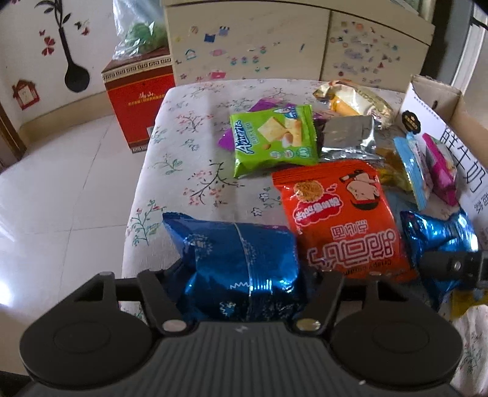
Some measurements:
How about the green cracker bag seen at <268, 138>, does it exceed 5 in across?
nope
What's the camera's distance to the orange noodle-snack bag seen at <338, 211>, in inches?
5.9
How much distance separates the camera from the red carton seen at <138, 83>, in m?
0.485
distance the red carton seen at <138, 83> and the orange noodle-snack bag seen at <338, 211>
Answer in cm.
57.2
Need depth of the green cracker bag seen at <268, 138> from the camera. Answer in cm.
20.1
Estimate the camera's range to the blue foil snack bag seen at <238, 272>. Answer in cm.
9.6
